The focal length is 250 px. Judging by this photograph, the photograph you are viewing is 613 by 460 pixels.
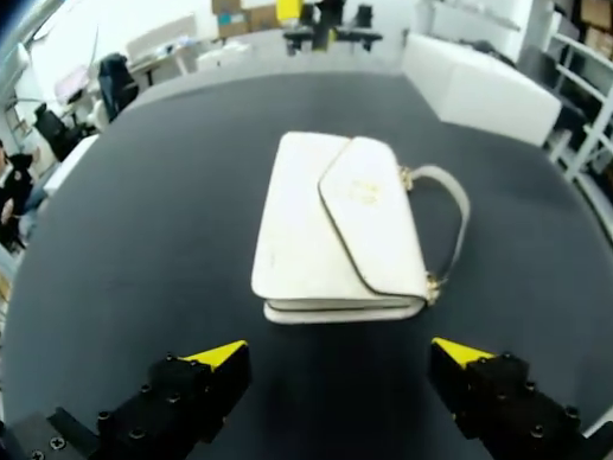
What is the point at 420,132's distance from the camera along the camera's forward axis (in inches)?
15.66

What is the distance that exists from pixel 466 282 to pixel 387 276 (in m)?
0.12

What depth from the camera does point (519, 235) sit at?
0.25 metres

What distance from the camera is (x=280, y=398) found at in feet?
0.56

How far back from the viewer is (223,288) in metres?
0.23

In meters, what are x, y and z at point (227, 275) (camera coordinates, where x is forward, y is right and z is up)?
(0.244, -0.081, -0.045)

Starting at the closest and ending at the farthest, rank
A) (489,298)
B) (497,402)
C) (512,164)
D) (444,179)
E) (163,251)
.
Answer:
(497,402) → (489,298) → (163,251) → (444,179) → (512,164)

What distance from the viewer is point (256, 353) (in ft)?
0.64

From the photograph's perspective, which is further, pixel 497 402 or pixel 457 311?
pixel 457 311

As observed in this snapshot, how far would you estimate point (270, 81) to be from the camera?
0.59 meters

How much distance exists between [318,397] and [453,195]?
29.4 cm

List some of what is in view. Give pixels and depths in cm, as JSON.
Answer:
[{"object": "bag", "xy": [338, 229], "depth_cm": 19.5}]

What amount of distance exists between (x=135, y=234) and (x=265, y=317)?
225mm

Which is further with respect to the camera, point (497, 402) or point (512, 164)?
point (512, 164)

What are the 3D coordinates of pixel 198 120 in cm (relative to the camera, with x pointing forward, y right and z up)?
(47.7, -23.9, 23.9)

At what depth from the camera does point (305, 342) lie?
20.0 cm

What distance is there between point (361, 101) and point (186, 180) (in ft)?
1.23

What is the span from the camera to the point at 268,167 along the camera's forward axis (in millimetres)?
344
